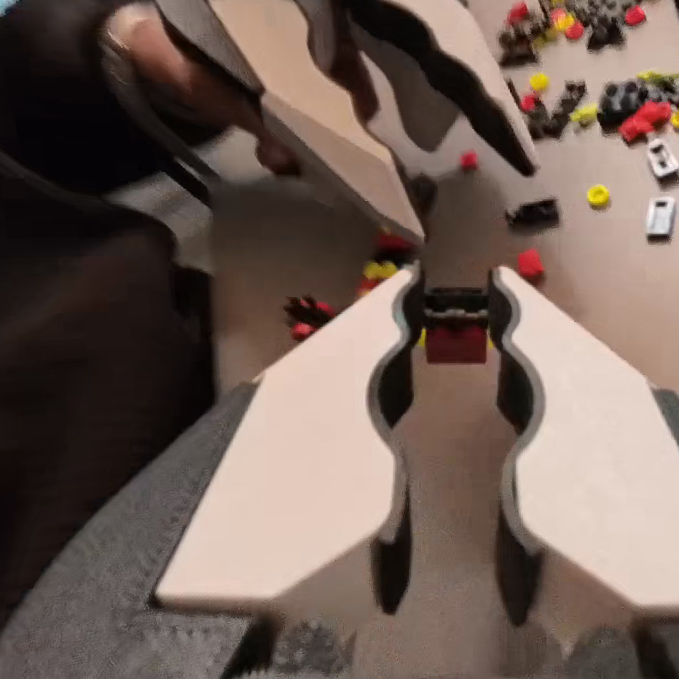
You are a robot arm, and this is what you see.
The surface at 291,40 — depth? Don't use digits. One hundred ninety millimetres
Which is closer: the surface at 229,297, the surface at 270,436? The surface at 270,436
What is the distance between the camera and the surface at 638,248? Don't use digits. One hundred eighty-nine millimetres
